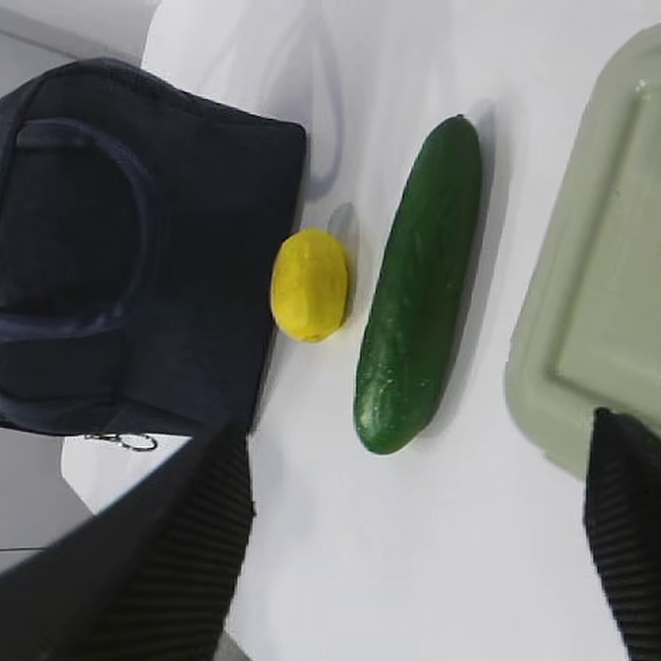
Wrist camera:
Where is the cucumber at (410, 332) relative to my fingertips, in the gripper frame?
right 0.1 centimetres / down 7.3 centimetres / forward 20.0 centimetres
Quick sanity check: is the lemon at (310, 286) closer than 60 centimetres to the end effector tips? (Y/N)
Y
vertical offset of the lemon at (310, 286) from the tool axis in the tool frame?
down 8.1 centimetres
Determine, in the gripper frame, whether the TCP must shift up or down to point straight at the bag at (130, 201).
down
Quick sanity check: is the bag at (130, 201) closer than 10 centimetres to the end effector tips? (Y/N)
N
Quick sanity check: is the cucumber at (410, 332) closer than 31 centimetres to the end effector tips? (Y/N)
Y
